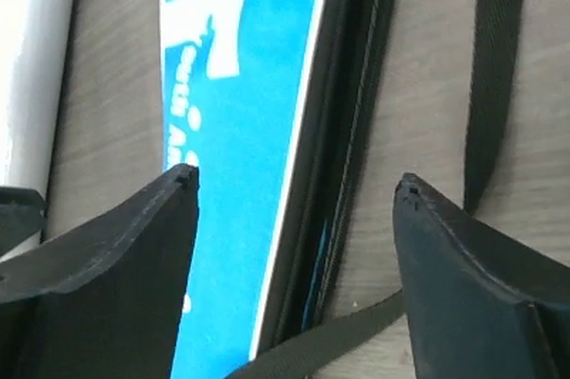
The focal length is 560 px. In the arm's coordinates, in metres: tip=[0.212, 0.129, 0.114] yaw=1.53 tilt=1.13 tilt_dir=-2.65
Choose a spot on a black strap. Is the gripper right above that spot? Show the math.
Black strap: pixel (299, 356)
Where the gripper would land: (487, 169)
Error right in the picture ≈ -0.079 m
Error up in the picture ≈ -0.090 m
Picture right, in the arm's axes = (cos(yaw), sin(yaw)) = (cos(1.53), sin(1.53)) = (0.041, 0.999)
Picture up, in the arm's axes = (-sin(yaw), cos(yaw)) = (-0.999, 0.041)
Move = error right × picture right + error up × picture up = -0.079 × (0.041, 0.999) + (-0.090) × (-0.999, 0.041) = (0.087, -0.083) m
Goal = tip + move = (0.212, 0.129) + (0.087, -0.083) = (0.299, 0.046) m
Distance to move = √(0.087² + (-0.083)²) = 0.120 m
Lined up (within 0.02 m)? 0.120 ≥ 0.02, so no
